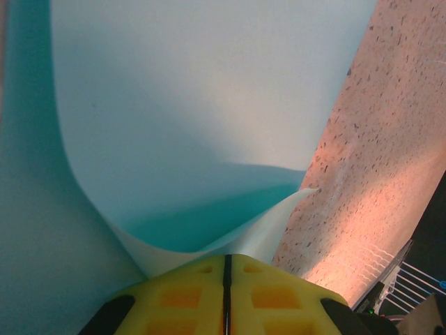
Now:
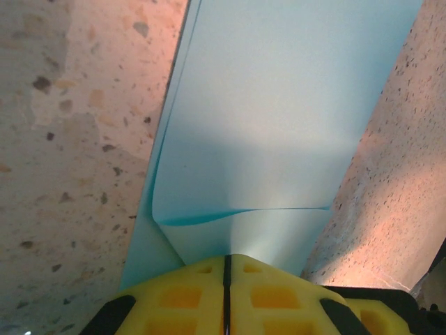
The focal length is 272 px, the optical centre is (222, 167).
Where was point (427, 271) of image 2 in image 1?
[410, 238]
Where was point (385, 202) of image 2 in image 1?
[373, 166]
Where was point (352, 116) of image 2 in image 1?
[338, 55]
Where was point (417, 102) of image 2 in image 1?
[411, 49]
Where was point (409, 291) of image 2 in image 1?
[393, 258]
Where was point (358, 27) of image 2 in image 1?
out of view
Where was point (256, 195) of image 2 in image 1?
[219, 149]
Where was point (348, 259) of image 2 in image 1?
[335, 228]
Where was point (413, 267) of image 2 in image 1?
[398, 235]
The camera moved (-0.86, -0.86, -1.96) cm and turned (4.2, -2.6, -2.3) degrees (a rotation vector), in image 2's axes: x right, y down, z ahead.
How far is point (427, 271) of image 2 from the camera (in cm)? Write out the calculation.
Match in image 1: (410, 238)
Lens distortion: small
Corrected for the turn = (410, 238) rotated by (-4.2, 2.6, 2.3) degrees = (430, 271)
Shift in x = 430 - 427 = 3 px, too small to triangulate
Depth by eye ~ 56.8 cm
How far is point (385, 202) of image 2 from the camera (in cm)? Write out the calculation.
Match in image 1: (373, 166)
Lens distortion: small
Corrected for the turn = (373, 166) rotated by (-4.2, 2.6, 2.3) degrees = (390, 193)
Shift in y = 193 - 202 = -9 px, too small to triangulate
Depth by eye ~ 18.9 cm
